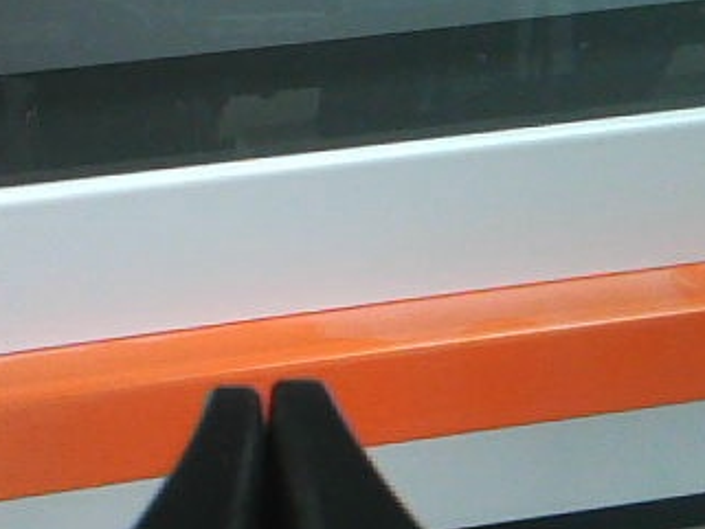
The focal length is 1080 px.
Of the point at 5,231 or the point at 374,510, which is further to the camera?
the point at 5,231

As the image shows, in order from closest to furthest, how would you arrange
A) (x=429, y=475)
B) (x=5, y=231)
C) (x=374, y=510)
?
(x=374, y=510) < (x=5, y=231) < (x=429, y=475)

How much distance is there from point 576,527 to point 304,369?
0.095 metres

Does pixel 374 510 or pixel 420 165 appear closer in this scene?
pixel 374 510

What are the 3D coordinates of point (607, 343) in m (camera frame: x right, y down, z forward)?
(0.055, 0.017, 0.244)

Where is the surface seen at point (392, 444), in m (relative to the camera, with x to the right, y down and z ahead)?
(0.008, 0.039, 0.241)

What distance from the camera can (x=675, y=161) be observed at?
25.3cm

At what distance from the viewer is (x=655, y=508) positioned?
0.954 ft

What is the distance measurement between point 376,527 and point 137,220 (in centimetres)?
15.6

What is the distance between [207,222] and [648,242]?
103 millimetres

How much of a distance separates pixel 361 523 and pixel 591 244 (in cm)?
17.9

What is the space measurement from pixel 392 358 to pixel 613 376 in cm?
5.0

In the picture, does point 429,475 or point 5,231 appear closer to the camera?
point 5,231

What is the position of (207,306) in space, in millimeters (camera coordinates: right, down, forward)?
(-33, 9, 244)

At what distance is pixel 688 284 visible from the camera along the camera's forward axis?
256 mm

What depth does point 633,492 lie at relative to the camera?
0.925 ft

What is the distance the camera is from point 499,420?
0.244 m

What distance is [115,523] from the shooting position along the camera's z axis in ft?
0.835

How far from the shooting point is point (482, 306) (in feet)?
0.821

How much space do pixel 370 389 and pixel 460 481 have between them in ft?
0.154

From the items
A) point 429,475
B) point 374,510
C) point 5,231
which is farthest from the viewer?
point 429,475

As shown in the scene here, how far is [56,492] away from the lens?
0.757ft

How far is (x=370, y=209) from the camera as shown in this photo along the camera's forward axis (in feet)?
0.795
